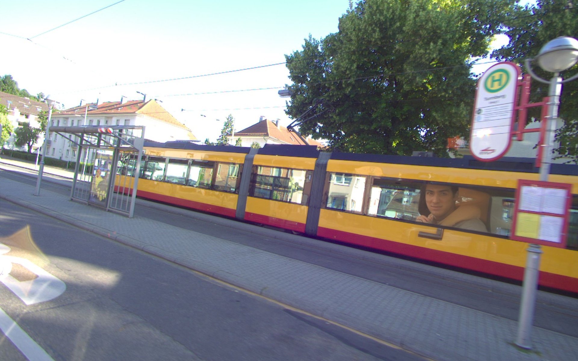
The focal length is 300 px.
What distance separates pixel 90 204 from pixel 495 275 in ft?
41.5

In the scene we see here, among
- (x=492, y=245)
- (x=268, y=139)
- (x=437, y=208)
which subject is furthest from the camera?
(x=268, y=139)

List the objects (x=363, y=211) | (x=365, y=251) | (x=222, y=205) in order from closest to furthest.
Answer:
(x=363, y=211), (x=365, y=251), (x=222, y=205)

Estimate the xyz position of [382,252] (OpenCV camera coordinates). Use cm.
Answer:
(341, 227, 1094)

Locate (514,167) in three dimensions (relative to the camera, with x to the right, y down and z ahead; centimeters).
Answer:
(612, -56, 812)

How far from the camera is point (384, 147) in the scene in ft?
51.1

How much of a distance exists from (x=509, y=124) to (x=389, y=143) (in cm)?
1185

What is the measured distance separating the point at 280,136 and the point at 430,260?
156ft

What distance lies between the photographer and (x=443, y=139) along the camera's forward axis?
13.9 meters

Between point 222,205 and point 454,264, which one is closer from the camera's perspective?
point 454,264

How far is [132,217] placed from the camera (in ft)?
29.3

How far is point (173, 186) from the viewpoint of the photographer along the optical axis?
49.3 ft

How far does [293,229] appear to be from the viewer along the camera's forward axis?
11177 millimetres

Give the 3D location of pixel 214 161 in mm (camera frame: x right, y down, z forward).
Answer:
(-3505, -1202, 13739)

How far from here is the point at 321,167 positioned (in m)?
11.0

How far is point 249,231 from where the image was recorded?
34.3ft

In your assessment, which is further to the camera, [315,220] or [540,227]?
[315,220]

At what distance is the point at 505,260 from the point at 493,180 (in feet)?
6.87

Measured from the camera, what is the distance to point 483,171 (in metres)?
8.35

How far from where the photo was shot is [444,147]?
14.0 m

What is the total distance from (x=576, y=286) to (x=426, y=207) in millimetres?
3709

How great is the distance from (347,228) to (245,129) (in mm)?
48402

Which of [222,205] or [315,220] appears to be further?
[222,205]
